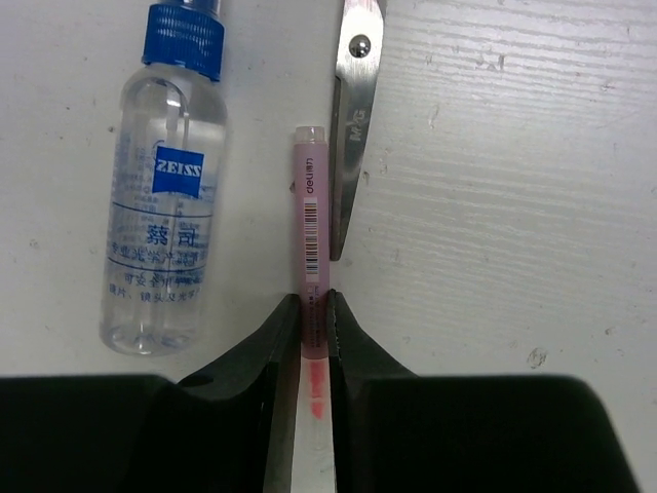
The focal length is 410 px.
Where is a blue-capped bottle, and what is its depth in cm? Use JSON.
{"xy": [171, 133], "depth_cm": 11.5}
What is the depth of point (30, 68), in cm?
14.0
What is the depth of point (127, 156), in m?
0.117
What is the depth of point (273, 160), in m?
0.141
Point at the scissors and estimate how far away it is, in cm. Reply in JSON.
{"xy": [361, 31], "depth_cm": 12.8}
